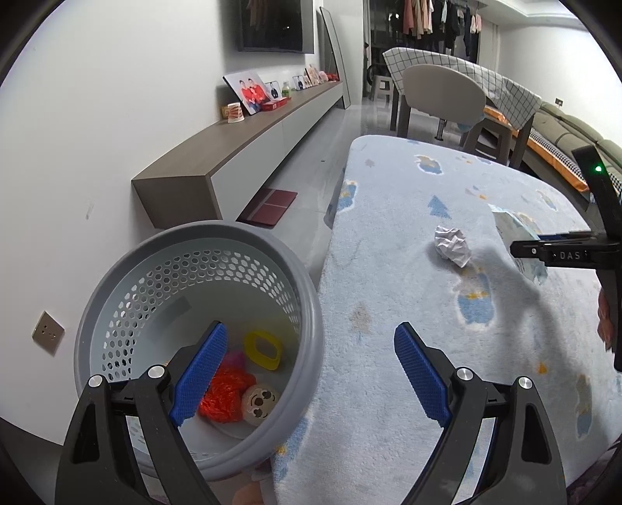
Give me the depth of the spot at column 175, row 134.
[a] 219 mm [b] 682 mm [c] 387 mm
b
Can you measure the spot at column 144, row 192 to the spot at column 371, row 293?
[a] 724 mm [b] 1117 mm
a
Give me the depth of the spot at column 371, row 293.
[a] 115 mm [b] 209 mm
b
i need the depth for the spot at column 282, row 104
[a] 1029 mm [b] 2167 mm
a
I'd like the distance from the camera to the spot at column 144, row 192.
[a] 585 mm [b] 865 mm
a
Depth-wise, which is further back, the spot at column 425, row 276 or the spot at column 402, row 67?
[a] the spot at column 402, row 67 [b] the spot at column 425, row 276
a
